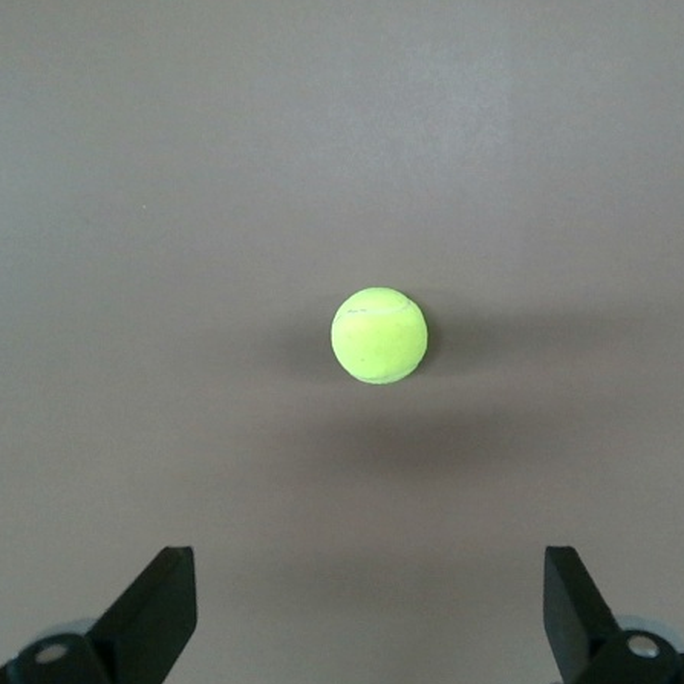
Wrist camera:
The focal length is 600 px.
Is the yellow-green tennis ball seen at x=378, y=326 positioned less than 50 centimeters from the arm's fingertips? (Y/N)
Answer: Y
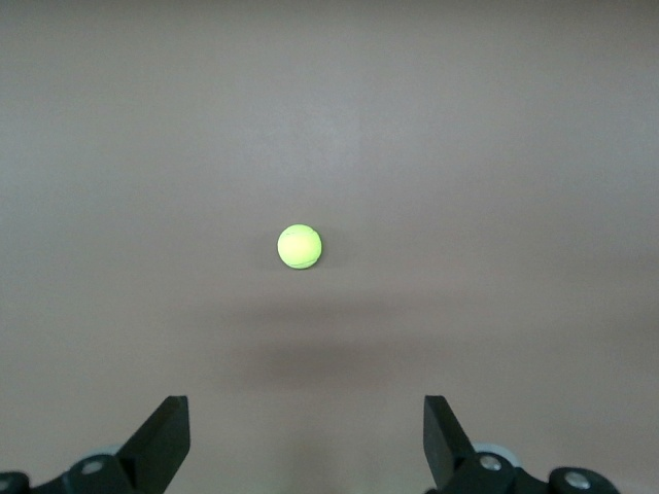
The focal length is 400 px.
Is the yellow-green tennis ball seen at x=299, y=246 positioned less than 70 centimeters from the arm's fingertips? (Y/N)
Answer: Y
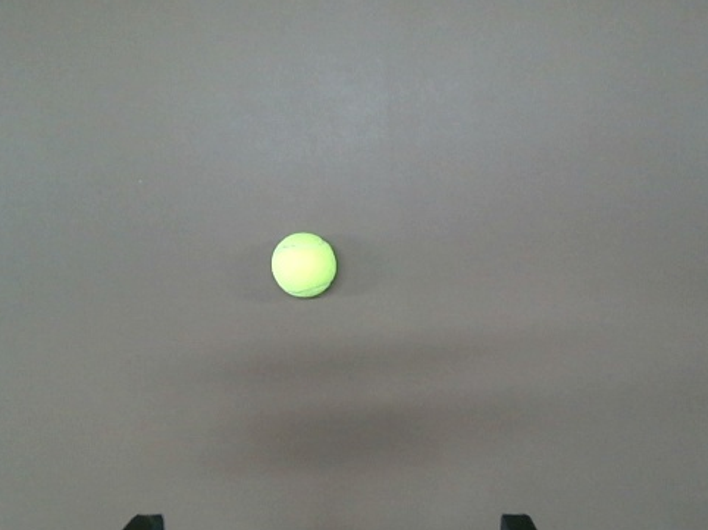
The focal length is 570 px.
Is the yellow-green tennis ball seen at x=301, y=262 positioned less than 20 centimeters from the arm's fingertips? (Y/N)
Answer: N
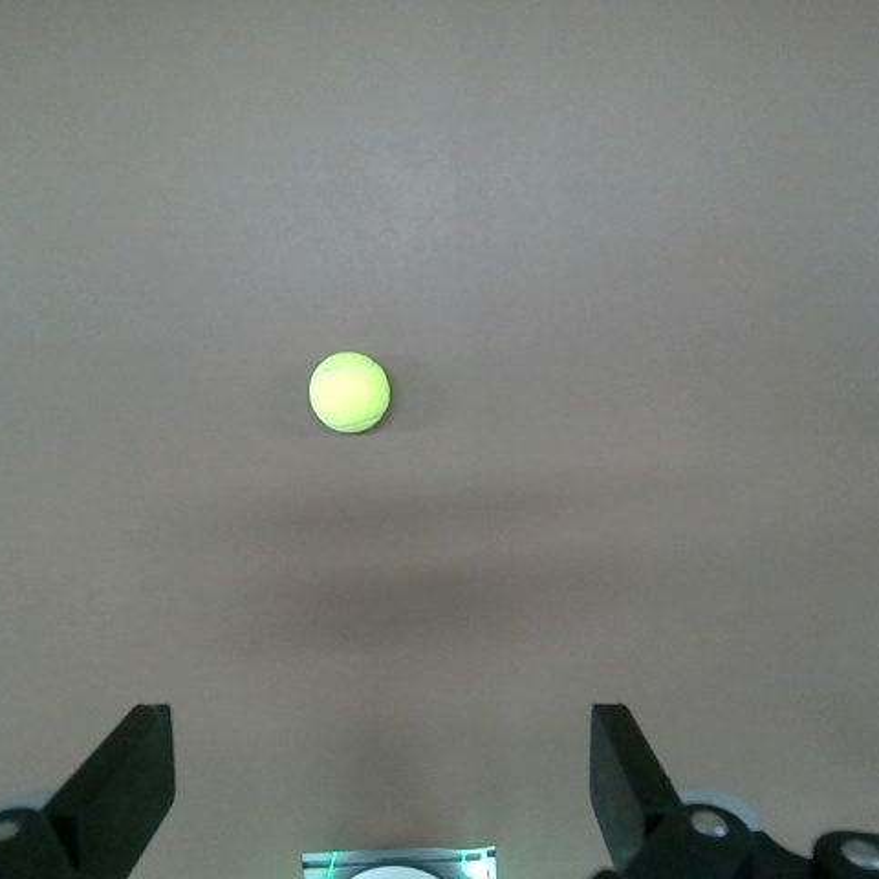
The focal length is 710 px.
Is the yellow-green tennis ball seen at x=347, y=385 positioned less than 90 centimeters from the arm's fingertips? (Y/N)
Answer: Y
